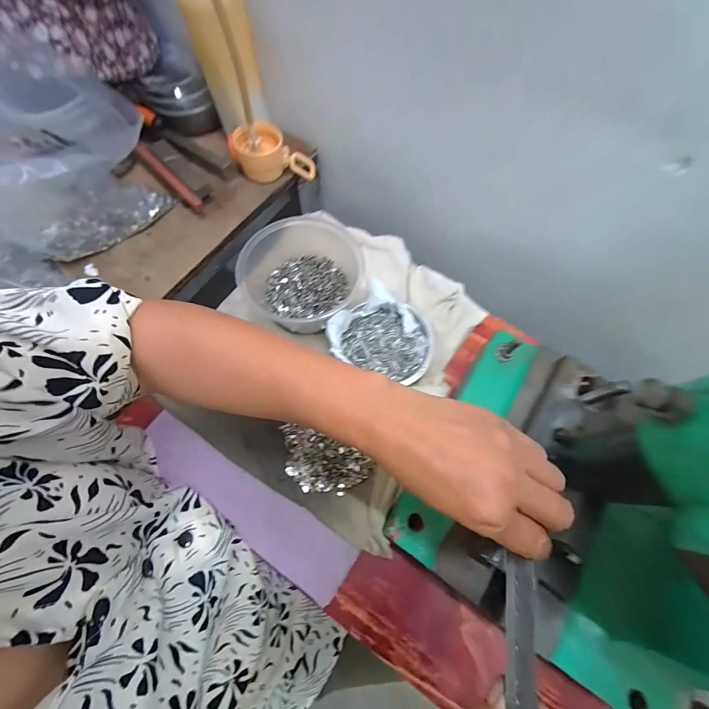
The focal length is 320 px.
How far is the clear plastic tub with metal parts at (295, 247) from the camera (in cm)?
40.3
